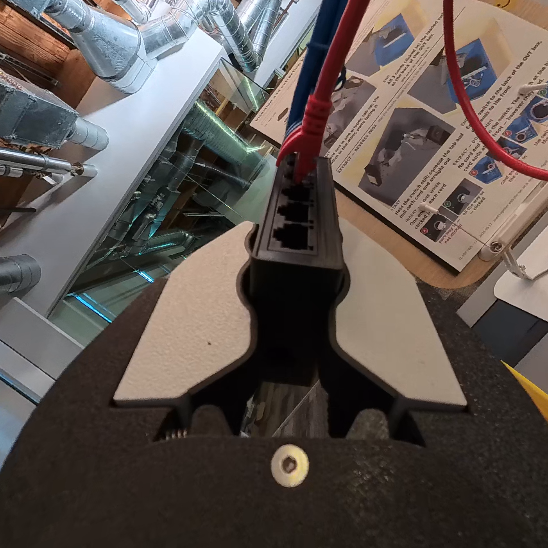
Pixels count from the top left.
[INFO] z offset pixel [219, 138] from pixel [414, 123]: 169.9 inches
[INFO] distance camera to pixel [476, 197]: 13.7 inches
[INFO] pixel [230, 98] range from camera: 142.0 inches
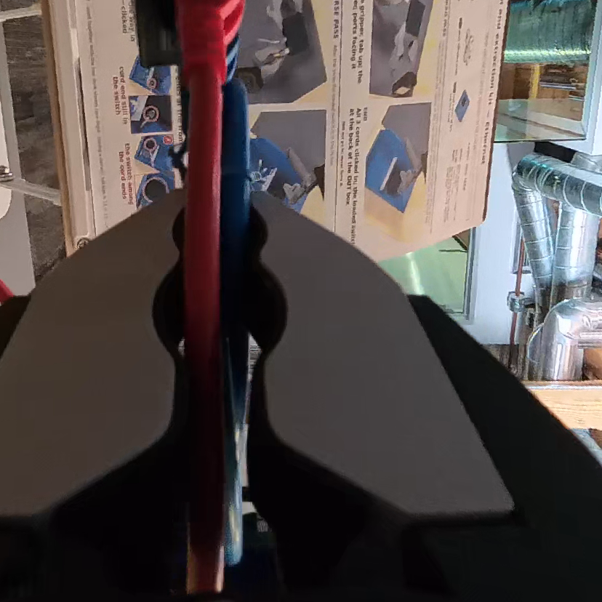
[INFO] distance camera to pixel [211, 483]: 4.0 inches
[INFO] pixel [592, 409] range from camera: 130.8 inches
